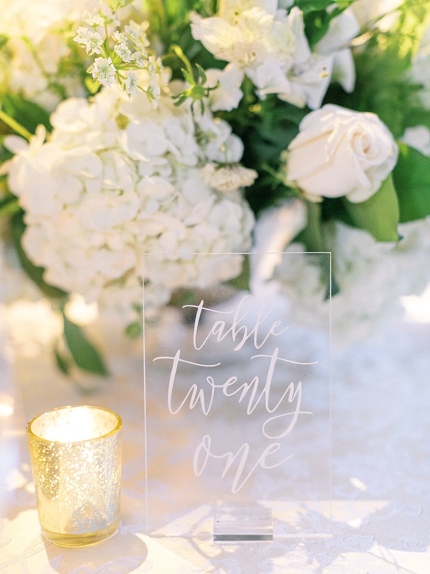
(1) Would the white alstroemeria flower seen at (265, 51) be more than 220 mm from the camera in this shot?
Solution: Yes.
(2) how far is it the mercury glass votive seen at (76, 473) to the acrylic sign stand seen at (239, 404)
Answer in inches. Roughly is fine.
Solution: It comes to 4 in.
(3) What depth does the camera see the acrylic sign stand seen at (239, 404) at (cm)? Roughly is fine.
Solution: Roughly 53 cm from the viewpoint.
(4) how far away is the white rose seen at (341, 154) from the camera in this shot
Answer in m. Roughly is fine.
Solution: Roughly 0.53 m from the viewpoint.
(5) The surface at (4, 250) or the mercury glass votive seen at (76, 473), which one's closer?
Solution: The nearer one is the mercury glass votive seen at (76, 473).
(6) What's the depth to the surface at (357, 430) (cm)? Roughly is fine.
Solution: About 62 cm.
